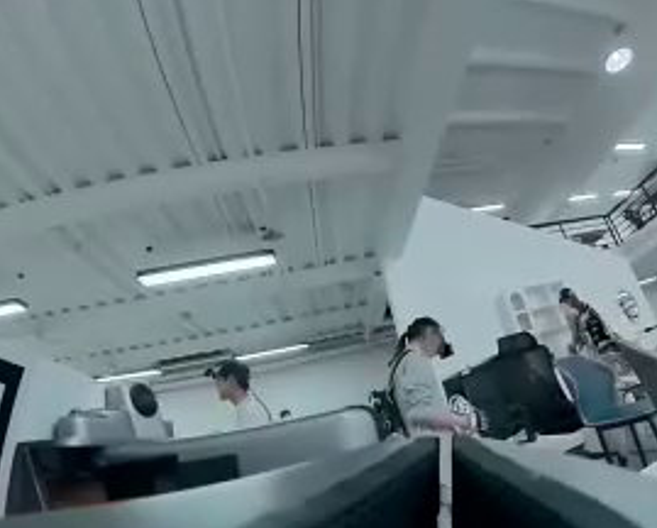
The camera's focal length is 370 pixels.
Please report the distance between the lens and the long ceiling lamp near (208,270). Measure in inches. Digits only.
121.5
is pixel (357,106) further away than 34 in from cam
yes
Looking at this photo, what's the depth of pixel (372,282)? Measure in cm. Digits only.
468.1
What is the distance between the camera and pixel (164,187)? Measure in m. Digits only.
2.367
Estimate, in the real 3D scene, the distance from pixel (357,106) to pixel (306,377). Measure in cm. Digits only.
407.6
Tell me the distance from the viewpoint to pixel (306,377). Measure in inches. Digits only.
208.7
